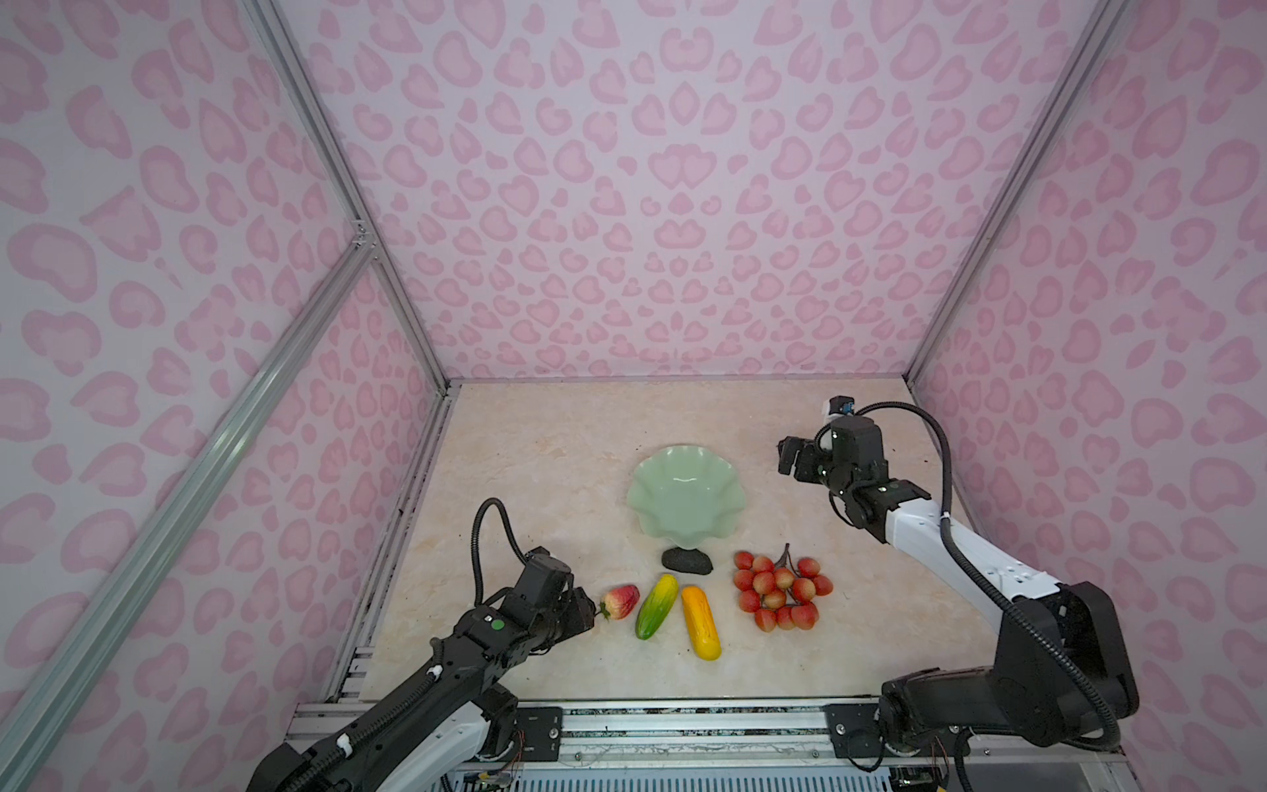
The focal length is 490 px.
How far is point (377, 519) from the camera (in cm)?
100.7
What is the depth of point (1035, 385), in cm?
89.3
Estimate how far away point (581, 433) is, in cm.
112.9
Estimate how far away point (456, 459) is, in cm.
108.7
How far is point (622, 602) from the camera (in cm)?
83.7
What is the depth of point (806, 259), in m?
1.025
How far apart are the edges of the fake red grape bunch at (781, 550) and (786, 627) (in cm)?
14.6
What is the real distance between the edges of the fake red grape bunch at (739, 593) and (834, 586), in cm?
17.0
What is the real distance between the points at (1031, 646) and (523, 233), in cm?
98.2
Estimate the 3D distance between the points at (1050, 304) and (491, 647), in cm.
102.9
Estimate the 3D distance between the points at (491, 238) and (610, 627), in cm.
77.0
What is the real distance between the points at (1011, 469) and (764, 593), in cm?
55.9
